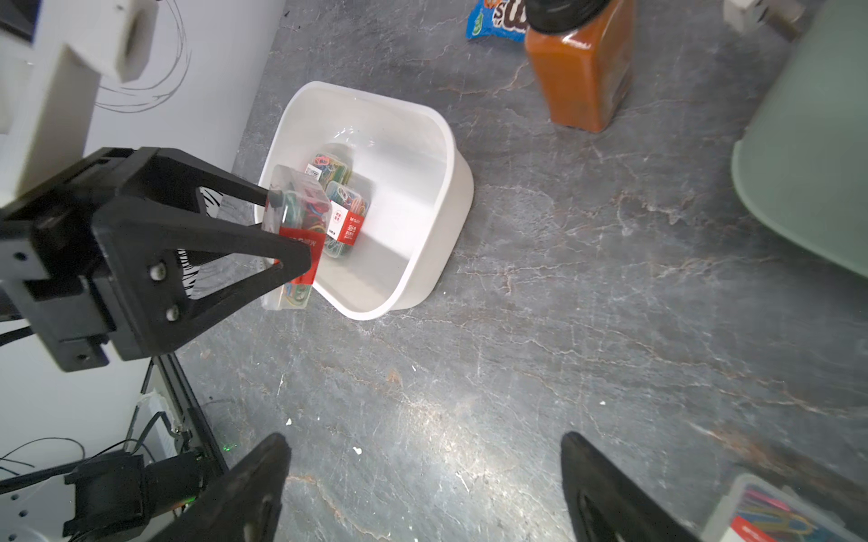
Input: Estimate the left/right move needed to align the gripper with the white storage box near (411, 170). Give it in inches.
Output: Left by 0.6 inches
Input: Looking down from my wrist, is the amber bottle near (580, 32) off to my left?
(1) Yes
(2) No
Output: 2
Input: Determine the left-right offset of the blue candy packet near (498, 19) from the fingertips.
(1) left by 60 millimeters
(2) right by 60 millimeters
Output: 2
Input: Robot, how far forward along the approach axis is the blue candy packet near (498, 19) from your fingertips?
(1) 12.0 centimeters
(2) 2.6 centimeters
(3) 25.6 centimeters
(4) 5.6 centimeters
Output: 3
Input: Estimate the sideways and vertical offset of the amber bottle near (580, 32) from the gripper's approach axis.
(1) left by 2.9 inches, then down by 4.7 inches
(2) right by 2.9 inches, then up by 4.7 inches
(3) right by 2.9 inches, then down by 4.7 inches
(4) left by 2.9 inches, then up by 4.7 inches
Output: 2
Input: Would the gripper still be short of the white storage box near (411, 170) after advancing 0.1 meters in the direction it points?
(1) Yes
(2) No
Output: 1
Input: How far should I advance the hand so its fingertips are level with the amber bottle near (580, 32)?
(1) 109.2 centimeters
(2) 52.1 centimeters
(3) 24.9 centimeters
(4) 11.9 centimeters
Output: 4
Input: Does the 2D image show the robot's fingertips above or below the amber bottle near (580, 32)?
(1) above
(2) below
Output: 2
